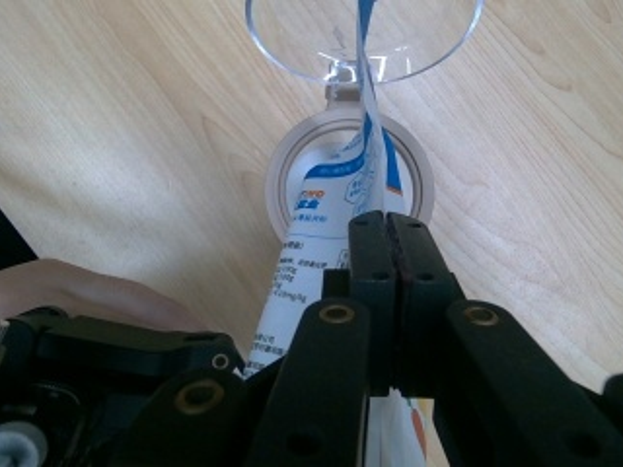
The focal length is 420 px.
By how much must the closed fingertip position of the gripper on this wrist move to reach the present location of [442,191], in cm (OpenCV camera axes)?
(7.3, -3.6, 17.6)

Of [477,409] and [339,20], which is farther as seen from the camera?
[339,20]

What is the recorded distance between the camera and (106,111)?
0.954ft

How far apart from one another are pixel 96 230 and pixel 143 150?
0.060m

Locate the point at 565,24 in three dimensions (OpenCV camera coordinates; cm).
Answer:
(18.5, -15.3, 29.2)

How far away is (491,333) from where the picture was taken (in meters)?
0.069

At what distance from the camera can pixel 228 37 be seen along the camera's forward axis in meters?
0.293

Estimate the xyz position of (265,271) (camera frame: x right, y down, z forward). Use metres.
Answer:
(-0.030, 0.025, 0.286)

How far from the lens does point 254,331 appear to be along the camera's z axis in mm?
285

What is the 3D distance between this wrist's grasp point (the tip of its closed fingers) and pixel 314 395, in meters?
0.059

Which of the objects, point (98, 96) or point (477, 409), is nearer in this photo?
point (477, 409)

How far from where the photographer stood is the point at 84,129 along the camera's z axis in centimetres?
29.1

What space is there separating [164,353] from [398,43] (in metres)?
0.256

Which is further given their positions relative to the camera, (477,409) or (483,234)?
(483,234)

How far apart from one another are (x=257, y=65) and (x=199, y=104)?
0.156ft

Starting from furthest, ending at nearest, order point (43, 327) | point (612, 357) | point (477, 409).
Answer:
1. point (612, 357)
2. point (43, 327)
3. point (477, 409)

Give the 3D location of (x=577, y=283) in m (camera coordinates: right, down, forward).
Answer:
(0.189, 0.035, 0.284)

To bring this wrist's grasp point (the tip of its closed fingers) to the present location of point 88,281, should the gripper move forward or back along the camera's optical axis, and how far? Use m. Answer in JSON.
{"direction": "forward", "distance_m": 0.072}

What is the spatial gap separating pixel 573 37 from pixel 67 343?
35.4cm

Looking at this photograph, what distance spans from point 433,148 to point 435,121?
19 mm

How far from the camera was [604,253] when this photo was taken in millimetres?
285

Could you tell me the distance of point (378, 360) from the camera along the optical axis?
85 mm

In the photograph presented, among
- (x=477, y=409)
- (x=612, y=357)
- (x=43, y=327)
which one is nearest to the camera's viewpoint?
(x=477, y=409)

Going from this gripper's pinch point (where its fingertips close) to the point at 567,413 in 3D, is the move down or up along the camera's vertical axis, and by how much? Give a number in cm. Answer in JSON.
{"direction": "down", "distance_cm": 1.7}

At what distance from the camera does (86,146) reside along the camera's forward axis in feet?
0.951

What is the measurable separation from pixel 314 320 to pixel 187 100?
0.254 meters

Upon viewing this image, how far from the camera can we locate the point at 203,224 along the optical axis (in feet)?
0.942
